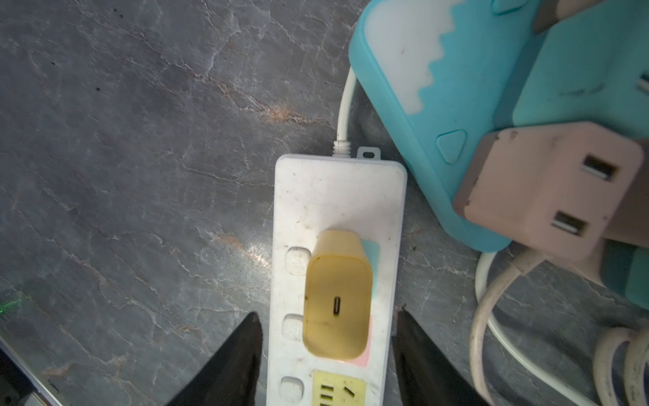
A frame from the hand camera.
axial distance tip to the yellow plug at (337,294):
0.009 m
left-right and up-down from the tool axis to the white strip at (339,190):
right 0.008 m / up 0.035 m
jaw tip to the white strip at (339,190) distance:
0.066 m
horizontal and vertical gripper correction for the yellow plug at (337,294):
right 0.005 m / up 0.009 m
